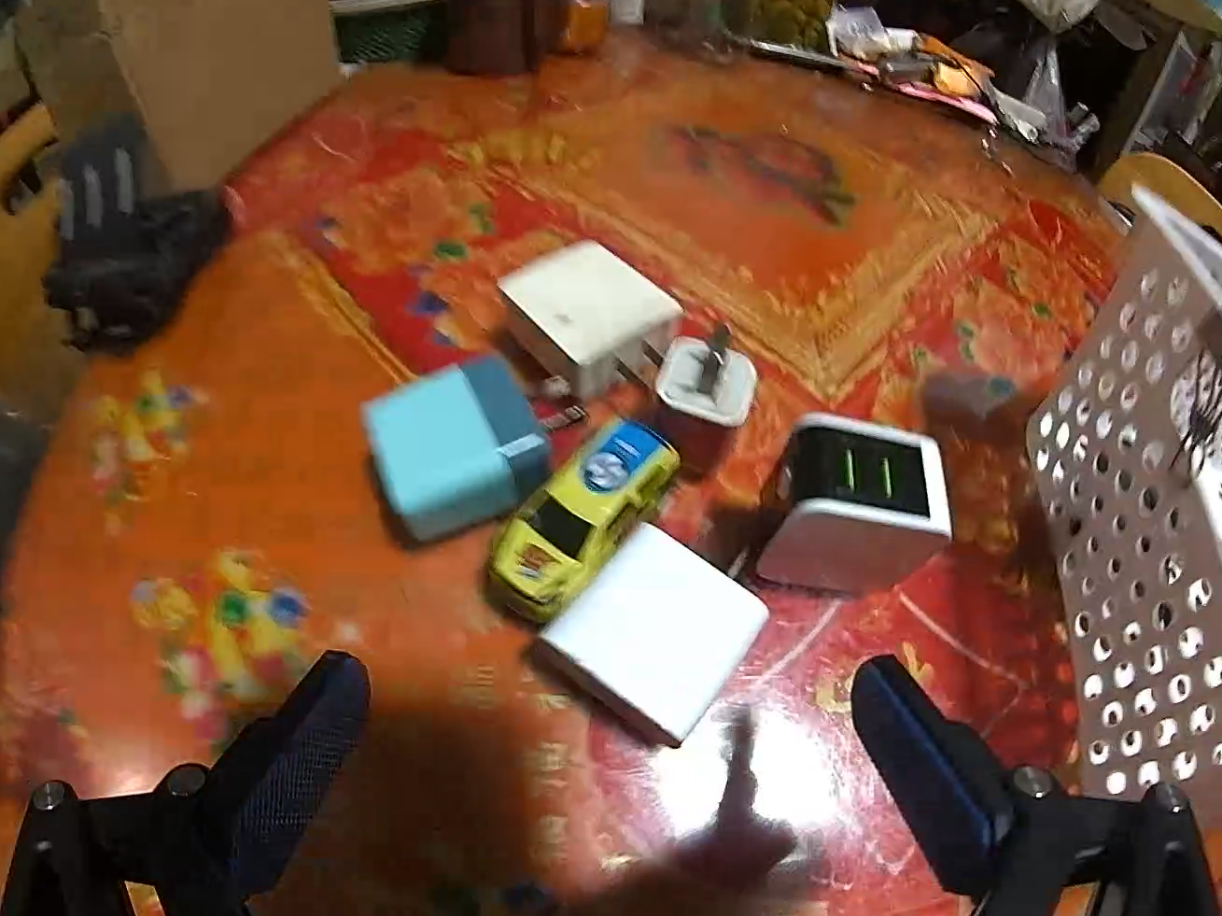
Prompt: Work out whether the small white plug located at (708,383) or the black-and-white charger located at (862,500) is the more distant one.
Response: The small white plug is deeper.

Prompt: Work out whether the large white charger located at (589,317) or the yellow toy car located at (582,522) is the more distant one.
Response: The large white charger is deeper.

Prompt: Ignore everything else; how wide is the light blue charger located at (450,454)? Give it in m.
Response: About 0.048 metres.

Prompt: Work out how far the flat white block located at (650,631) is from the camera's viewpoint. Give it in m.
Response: That's 0.133 metres.

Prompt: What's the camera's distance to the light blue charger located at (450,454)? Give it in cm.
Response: I'd estimate 15.1 centimetres.

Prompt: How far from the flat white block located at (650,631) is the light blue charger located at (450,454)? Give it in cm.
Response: The distance is about 7.0 centimetres.

